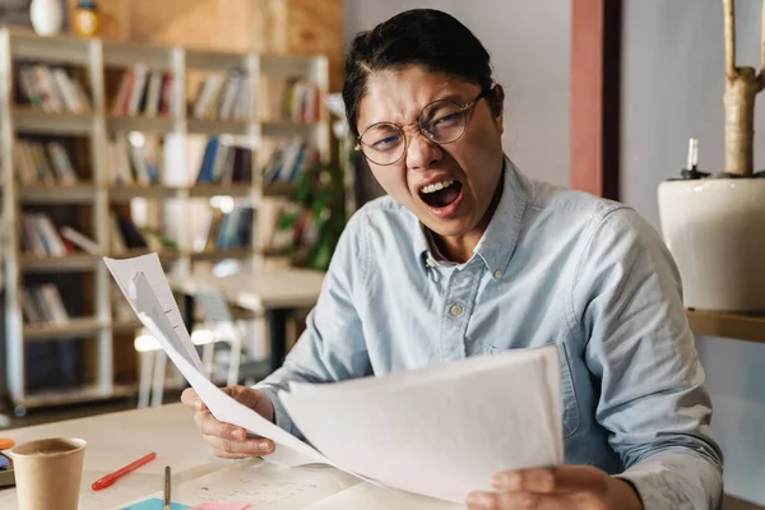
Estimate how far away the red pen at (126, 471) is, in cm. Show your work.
Edges: (91, 489), (156, 455)
Real size across the view: about 10.1 cm
Size in pixels = sqrt((156 - 91)^2 + (489 - 455)^2) = 73 px
Focal length: about 770 px
Depth = focal length * real size / size in pixels = 770 * 10.1 / 73 = 106.5 cm
